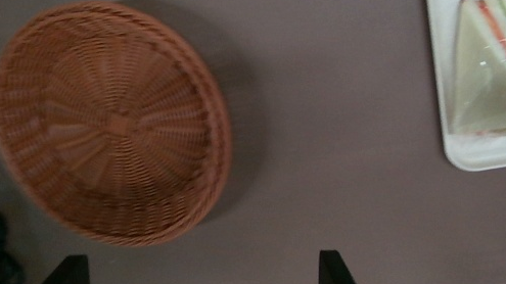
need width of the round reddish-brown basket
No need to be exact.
The round reddish-brown basket: about 29 centimetres.

